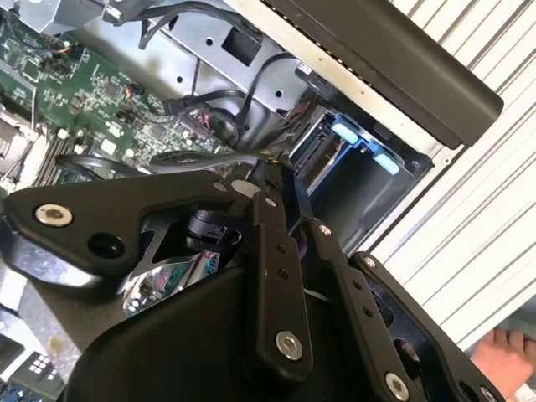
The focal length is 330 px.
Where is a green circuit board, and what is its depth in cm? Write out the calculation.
Location: (82, 100)
Edge pixels: (84, 140), (122, 72)
Span in the image = √((122 − 84)² + (140 − 72)²) = 78 px
True span ≈ 8.2 cm
Depth = focal length × true span ÷ span in the image = 330 × 8.2 ÷ 78 = 34.7 cm
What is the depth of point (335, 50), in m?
0.166
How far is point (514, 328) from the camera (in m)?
0.635
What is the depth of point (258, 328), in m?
0.064
